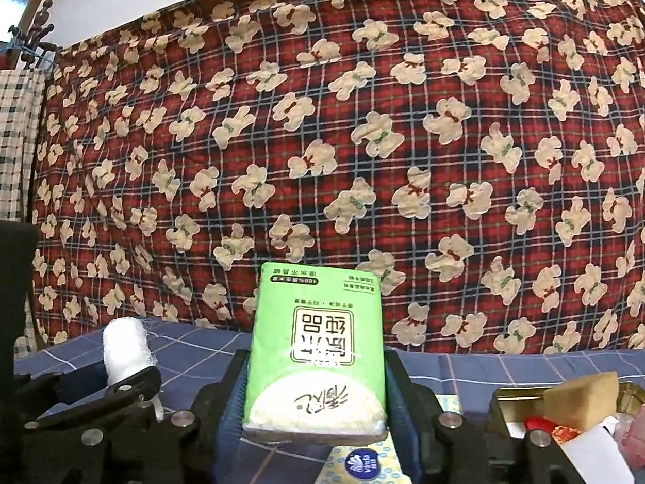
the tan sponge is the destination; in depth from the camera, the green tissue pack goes farther
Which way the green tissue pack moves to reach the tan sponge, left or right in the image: right.
